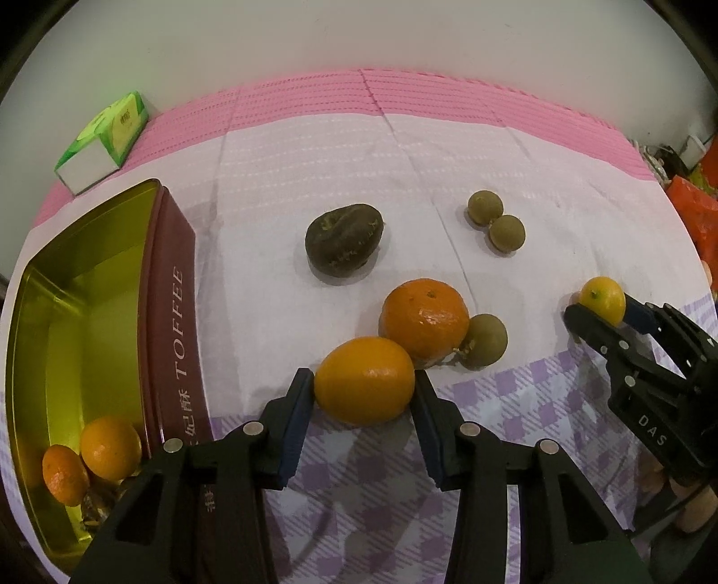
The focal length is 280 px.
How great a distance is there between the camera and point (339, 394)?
99 mm

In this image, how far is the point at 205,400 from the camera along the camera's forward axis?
119mm

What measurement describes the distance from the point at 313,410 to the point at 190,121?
0.342 meters

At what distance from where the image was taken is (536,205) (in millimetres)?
184

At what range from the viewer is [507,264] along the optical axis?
158 millimetres

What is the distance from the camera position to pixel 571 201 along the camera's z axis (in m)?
0.193

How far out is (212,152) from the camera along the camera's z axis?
0.198m

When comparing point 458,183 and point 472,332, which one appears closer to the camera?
point 472,332

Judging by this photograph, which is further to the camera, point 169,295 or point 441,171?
point 441,171

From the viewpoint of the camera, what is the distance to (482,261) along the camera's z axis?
0.158 m

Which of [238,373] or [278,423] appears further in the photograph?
[238,373]

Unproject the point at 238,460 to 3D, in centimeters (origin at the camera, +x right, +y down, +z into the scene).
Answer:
(-3.2, 4.2, 6.0)

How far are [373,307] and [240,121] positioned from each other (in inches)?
9.49

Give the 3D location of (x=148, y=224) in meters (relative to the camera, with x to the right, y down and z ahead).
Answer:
(-0.103, -0.039, 0.102)

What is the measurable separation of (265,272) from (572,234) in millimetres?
235

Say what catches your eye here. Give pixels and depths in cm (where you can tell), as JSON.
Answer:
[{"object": "green tissue box", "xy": [104, 140]}, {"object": "oval orange fruit", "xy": [365, 380], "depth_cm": 9.7}, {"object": "dark wrinkled fruit", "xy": [343, 244], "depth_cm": 12.7}, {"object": "gold tin", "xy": [41, 315]}, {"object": "brown fruit", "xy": [486, 342], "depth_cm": 11.6}]

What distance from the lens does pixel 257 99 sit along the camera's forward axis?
0.240 m

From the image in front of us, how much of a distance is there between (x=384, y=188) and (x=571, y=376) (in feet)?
0.576
